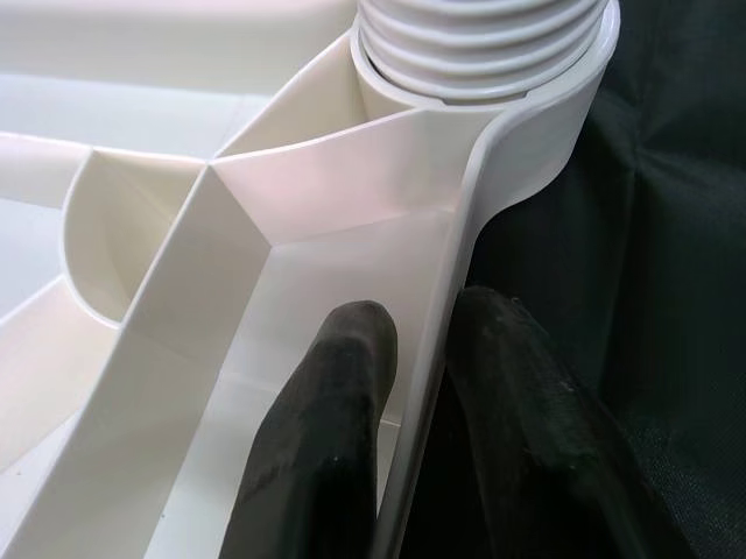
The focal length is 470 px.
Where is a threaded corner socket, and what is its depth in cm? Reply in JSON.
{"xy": [484, 48], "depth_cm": 8.9}
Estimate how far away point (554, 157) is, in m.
0.12
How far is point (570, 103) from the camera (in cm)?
9.7
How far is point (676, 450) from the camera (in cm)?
9.7
